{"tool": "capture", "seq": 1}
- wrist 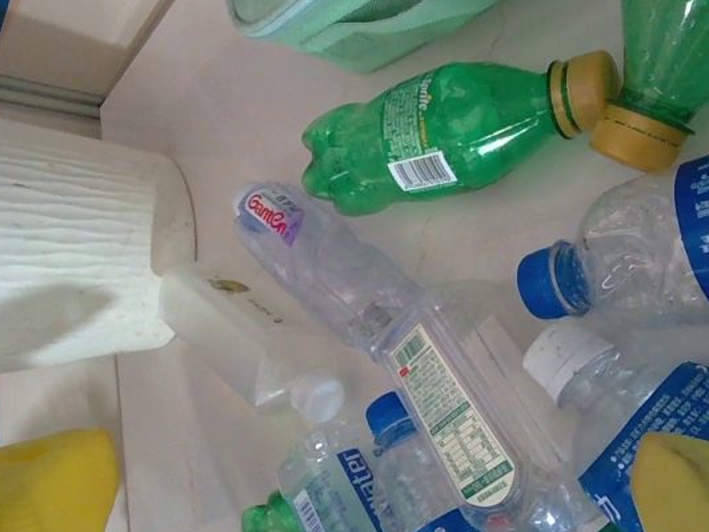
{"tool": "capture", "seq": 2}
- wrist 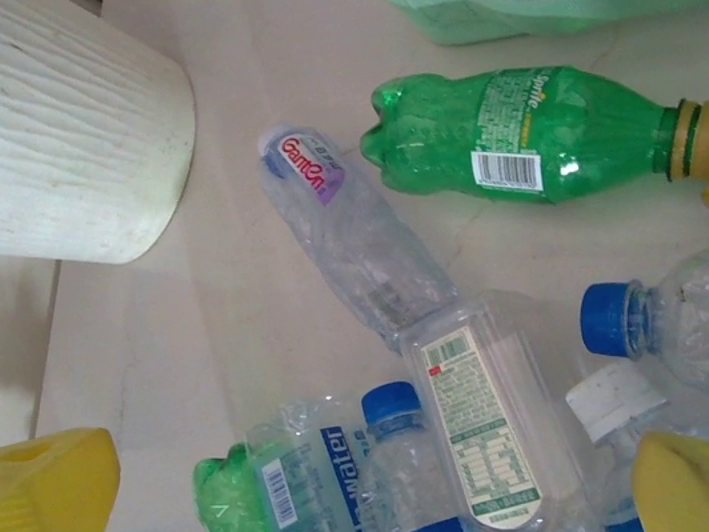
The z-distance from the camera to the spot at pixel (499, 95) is 9 inches.
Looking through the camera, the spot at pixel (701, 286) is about 7 inches away.
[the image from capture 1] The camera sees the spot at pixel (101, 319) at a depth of 19 inches.
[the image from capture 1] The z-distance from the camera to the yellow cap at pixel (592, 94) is 8 inches.
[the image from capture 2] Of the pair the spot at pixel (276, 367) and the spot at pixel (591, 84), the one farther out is the spot at pixel (276, 367).
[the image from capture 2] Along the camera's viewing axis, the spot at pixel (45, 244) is 17 inches out.
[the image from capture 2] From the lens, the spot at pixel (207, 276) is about 17 inches away.
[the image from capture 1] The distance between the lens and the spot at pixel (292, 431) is 16 inches.
